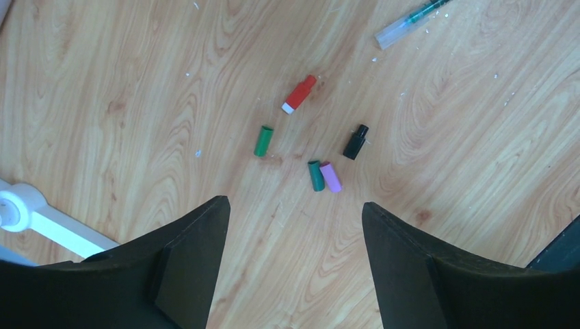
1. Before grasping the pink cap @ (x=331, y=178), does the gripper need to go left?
No.
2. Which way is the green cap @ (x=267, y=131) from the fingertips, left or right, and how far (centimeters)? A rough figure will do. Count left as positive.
+3
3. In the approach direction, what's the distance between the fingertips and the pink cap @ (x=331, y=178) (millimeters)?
99
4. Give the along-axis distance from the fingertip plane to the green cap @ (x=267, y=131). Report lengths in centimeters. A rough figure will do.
13
